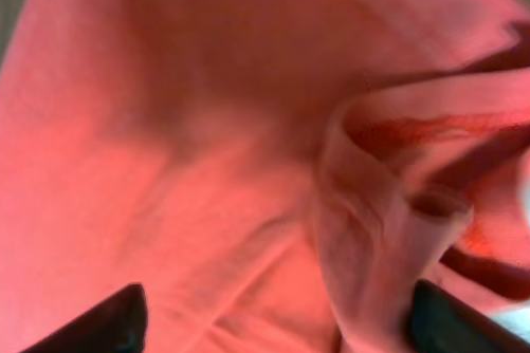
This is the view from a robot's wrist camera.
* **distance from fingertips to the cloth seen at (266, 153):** 59 mm
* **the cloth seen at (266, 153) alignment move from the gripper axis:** left: 4 mm, then up: 27 mm
